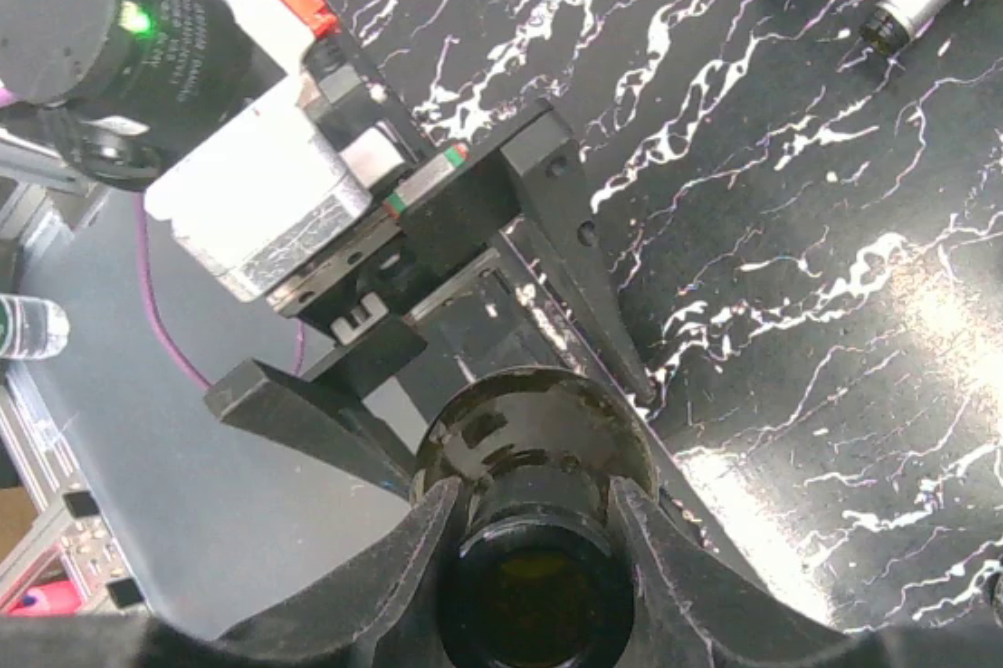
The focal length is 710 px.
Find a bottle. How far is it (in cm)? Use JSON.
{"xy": [8, 328], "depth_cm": 70.3}
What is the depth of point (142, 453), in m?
0.716
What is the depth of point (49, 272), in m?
0.769
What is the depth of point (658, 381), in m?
0.501
